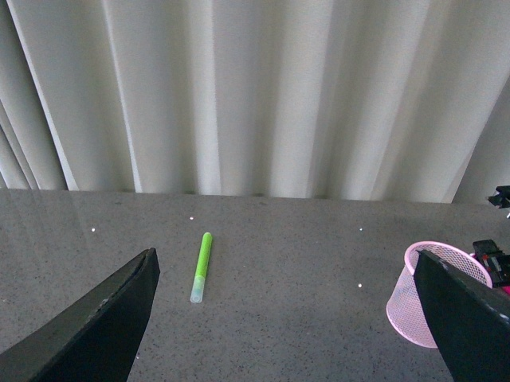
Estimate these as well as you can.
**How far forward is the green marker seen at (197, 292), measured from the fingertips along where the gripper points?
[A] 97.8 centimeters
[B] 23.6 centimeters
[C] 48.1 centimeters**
[B]

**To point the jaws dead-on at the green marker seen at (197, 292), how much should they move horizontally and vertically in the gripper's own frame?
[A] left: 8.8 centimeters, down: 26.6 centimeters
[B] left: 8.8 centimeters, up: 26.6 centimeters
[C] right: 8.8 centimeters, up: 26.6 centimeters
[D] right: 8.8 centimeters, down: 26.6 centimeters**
[A]

